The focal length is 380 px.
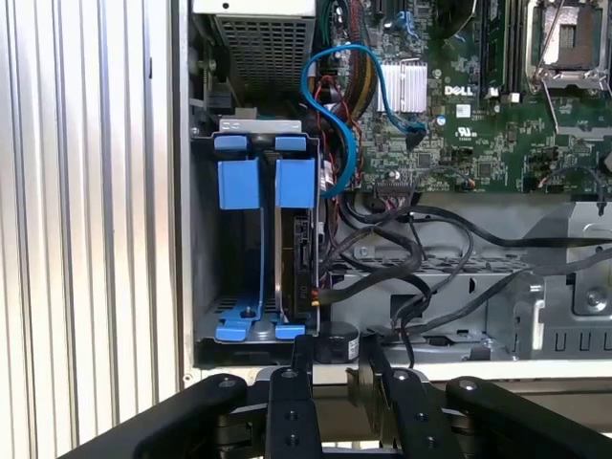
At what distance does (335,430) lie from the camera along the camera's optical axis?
0.675 ft

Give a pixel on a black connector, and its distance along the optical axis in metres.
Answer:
(335, 340), 0.231 metres

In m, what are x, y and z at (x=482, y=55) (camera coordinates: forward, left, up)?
(0.342, -0.161, 0.163)

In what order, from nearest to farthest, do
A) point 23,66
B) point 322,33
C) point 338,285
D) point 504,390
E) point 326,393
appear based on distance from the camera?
point 504,390 → point 326,393 → point 338,285 → point 322,33 → point 23,66

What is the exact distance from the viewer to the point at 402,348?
256 millimetres

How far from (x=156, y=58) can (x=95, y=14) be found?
0.214 ft

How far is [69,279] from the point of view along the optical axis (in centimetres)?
35.0

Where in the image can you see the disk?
(303, 251)

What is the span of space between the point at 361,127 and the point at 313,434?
29.9 cm

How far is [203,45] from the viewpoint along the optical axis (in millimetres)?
214

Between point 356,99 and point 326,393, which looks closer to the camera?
point 326,393

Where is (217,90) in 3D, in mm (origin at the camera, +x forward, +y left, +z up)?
(230, 53, 88)

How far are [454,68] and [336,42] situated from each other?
114 mm

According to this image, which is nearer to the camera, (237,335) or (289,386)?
(289,386)

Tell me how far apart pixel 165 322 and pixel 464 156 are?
12.61 inches

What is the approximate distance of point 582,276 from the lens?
28.3 cm

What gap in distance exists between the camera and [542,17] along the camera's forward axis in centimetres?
34.5

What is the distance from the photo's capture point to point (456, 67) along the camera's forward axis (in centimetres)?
34.4

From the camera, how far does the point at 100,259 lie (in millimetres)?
351
